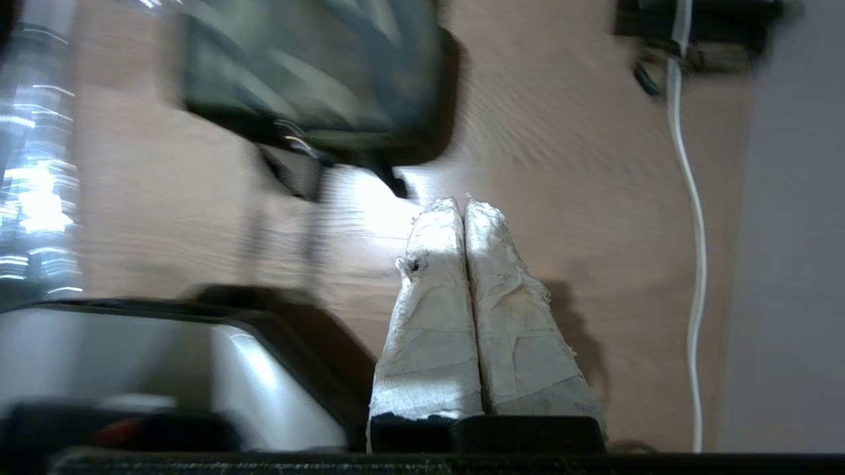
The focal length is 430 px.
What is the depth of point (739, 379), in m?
0.579
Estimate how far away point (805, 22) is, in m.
0.529
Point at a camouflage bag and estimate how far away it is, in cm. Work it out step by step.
Pixel: (318, 68)
Edge pixels: (183, 75), (440, 75)
Apparent size = 440 − 183 = 257 px
Actual size ≈ 30.0 cm
Depth = focal length × actual size ÷ apparent size = 430 × 30.0 ÷ 257 = 50.2 cm
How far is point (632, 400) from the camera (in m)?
0.658
